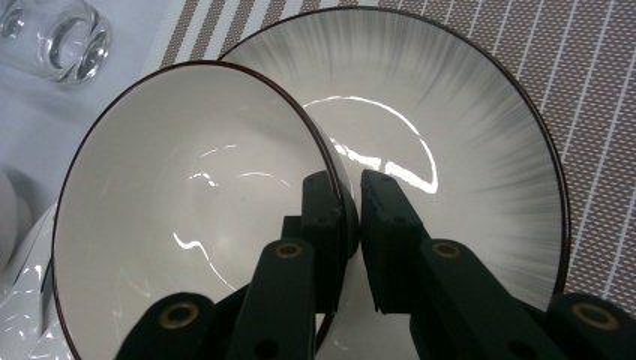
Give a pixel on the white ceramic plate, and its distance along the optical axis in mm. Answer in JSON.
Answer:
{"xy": [480, 150], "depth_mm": 133}

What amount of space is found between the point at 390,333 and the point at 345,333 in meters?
0.022

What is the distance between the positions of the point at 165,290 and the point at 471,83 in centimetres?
15.6

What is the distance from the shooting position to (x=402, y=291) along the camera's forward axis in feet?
0.253

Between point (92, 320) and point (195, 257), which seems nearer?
point (92, 320)

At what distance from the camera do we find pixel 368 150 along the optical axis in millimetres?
155

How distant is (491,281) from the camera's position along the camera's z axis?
0.061 m

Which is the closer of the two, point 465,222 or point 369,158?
point 465,222

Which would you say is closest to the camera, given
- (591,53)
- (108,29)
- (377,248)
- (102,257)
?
(377,248)

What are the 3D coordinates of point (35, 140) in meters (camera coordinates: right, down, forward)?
(-0.221, -0.031, 0.254)

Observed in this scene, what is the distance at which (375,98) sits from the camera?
0.156m

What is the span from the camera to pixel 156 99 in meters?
0.104

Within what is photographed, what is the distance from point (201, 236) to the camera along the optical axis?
6.31 inches

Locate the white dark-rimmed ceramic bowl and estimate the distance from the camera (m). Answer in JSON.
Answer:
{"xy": [195, 218], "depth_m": 0.159}

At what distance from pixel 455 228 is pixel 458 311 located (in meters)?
0.087

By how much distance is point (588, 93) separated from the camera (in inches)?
5.30

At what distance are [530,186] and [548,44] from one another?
0.072 meters

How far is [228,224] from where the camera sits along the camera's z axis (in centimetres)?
16.0

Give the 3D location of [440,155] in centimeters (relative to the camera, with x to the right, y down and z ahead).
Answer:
(5.4, -1.1, 14.2)
